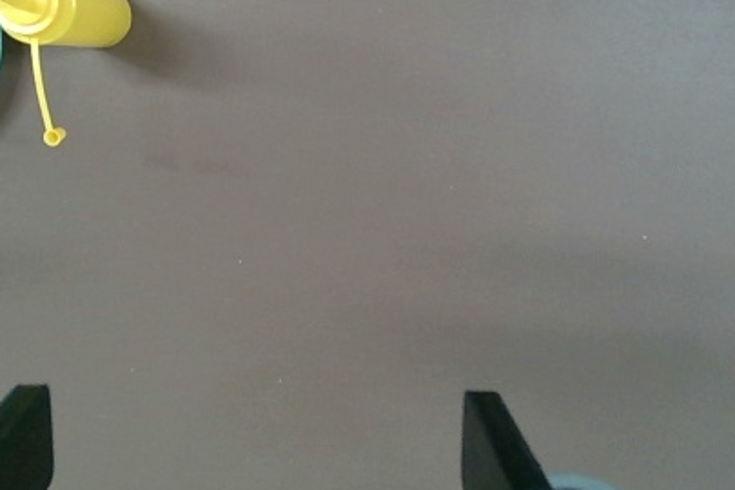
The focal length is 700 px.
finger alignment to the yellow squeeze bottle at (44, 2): 5.2 inches to the left and 4.5 inches up
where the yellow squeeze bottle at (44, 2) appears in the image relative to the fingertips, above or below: above
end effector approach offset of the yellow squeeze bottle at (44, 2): 9.3 inches
